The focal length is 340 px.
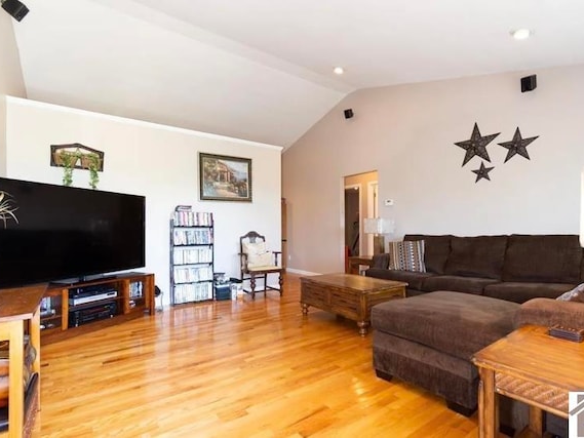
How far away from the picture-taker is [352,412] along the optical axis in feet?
6.33

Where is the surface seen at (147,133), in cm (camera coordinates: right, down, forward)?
(-191, -113, 456)

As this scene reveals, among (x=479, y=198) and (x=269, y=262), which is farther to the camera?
(x=269, y=262)

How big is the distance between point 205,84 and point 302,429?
14.8 ft

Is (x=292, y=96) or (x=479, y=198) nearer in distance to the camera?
(x=479, y=198)

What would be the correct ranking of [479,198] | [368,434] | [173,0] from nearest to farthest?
[368,434], [173,0], [479,198]

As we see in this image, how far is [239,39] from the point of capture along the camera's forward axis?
378 centimetres

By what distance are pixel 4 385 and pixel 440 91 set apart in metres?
5.22

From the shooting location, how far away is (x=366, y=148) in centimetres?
580

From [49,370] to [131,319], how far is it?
130 centimetres

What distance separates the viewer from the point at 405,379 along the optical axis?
215 centimetres

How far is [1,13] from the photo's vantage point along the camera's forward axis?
2.99 meters

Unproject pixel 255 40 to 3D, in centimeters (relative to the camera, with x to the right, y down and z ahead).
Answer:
(-40, -195, 375)

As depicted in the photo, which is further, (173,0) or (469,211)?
(469,211)

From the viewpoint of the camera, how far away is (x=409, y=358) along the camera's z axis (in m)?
2.14

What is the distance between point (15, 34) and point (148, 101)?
1544mm

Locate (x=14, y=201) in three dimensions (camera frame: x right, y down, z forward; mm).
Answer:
(-2205, -139, 2764)

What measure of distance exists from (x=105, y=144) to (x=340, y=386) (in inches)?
151

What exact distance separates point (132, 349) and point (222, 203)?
8.76 feet

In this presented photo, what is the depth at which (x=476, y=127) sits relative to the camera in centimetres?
437

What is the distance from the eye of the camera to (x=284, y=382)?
2.32m

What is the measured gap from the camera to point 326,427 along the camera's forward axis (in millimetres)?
1797

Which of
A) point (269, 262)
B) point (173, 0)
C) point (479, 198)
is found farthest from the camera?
point (269, 262)
